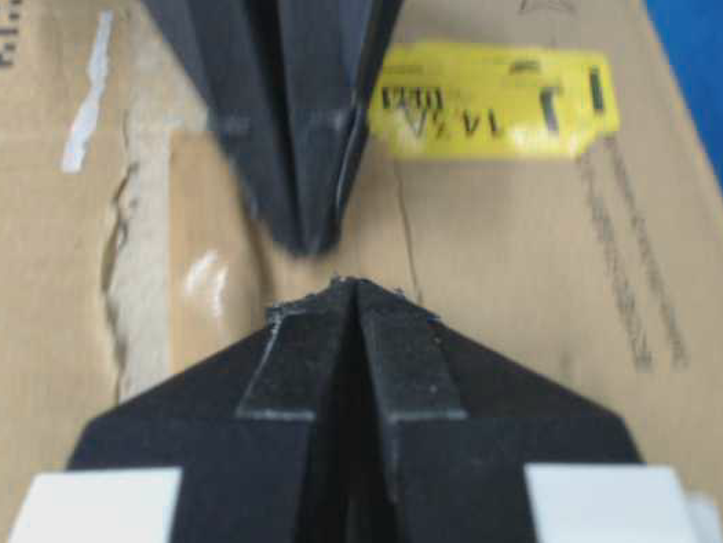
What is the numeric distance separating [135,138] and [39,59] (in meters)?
0.032

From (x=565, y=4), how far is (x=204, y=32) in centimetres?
11.0

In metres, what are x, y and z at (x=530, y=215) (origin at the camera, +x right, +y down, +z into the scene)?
(0.035, -0.012, 0.185)

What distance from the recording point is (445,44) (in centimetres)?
21.0

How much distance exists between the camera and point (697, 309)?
17.8 centimetres

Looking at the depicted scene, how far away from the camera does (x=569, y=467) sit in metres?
0.086

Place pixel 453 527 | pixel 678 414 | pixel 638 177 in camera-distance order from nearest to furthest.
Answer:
1. pixel 453 527
2. pixel 678 414
3. pixel 638 177

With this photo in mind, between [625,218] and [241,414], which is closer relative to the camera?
[241,414]

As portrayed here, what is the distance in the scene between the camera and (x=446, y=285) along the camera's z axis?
0.173 m

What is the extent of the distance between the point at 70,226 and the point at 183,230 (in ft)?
0.075

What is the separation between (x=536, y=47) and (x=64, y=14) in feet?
0.362

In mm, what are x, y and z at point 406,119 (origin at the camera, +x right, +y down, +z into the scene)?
(10, -33, 196)

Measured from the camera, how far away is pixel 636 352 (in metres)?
0.170

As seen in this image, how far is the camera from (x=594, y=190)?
19.1 cm

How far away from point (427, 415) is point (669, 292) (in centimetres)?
9.9

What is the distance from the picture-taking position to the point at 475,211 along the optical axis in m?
0.184

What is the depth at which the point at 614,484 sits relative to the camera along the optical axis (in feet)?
0.272

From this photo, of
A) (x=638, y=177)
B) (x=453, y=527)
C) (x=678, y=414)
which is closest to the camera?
(x=453, y=527)

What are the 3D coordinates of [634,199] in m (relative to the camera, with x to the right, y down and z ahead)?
(0.058, -0.015, 0.192)

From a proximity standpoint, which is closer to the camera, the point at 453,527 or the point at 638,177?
the point at 453,527

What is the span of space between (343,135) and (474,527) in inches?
3.49

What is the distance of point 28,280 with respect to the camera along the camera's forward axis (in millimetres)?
169

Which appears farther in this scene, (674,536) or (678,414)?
(678,414)
